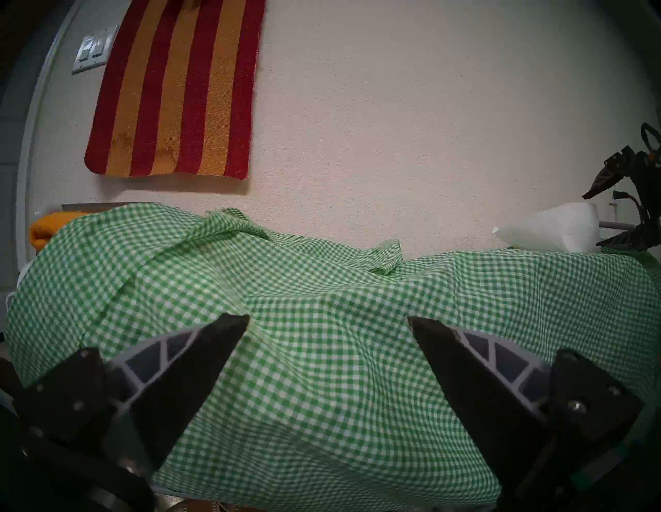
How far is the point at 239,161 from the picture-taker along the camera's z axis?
470mm

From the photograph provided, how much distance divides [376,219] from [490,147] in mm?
335

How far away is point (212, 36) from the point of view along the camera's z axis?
1.420 ft

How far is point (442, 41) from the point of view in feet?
1.64

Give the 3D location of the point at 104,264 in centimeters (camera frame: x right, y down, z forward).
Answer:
(-14.9, 0.7, 14.6)

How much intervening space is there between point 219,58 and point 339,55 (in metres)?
0.24

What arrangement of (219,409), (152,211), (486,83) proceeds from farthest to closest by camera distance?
1. (486,83)
2. (152,211)
3. (219,409)

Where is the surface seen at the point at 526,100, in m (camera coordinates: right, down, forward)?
(0.519, -0.405, 0.547)

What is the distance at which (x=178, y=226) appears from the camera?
0.612 ft

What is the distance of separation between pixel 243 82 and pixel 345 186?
29.1 cm

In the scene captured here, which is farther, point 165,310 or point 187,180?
point 187,180

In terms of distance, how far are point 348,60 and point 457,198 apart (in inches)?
15.00

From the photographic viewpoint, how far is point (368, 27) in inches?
18.72

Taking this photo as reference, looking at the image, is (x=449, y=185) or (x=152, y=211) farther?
(x=449, y=185)

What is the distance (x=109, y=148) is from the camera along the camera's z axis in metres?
0.42

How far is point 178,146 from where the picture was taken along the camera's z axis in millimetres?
458

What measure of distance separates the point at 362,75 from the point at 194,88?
1.133ft

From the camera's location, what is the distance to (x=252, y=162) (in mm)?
485

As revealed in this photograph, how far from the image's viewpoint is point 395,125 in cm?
51.2

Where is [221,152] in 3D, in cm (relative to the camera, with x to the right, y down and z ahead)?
(-20.7, -19.7, 46.7)

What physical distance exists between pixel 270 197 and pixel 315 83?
0.824ft

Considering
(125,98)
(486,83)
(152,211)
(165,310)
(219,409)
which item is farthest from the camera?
(486,83)

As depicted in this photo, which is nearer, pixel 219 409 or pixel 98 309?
pixel 219 409
